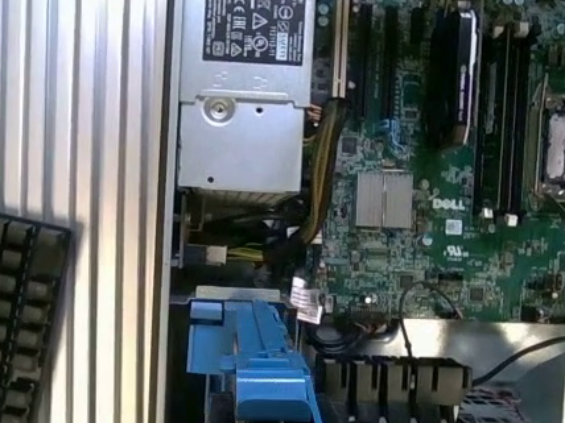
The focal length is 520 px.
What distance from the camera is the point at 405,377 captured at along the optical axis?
34.8 cm

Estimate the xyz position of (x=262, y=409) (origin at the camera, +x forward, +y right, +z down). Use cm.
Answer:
(11.7, -0.5, 4.6)

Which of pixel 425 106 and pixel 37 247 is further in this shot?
pixel 425 106

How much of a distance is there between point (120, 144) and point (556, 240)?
1.204ft

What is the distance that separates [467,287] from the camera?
1.423ft

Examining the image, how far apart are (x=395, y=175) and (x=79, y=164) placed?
257 millimetres

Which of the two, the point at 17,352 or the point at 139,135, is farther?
the point at 139,135

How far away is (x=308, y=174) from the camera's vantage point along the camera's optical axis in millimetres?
392

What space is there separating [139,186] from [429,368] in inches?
10.38

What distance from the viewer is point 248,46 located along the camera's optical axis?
26.9 centimetres

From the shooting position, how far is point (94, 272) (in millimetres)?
421

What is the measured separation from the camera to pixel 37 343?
378mm

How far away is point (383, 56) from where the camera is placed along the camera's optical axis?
1.417 feet

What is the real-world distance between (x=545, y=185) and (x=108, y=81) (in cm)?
36.7

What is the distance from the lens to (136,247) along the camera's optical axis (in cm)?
42.6

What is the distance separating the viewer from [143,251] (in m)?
0.43

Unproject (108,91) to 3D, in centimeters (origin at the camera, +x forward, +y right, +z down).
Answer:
(42.9, -14.5, -10.0)

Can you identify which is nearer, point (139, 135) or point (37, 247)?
point (37, 247)

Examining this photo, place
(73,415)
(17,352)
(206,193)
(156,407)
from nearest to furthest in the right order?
(156,407)
(206,193)
(17,352)
(73,415)

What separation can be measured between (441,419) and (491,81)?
258 millimetres

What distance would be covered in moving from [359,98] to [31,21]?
0.28 m

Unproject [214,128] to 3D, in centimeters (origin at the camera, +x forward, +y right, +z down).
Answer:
(26.6, -3.5, -4.2)

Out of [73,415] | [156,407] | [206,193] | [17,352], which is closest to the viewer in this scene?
[156,407]
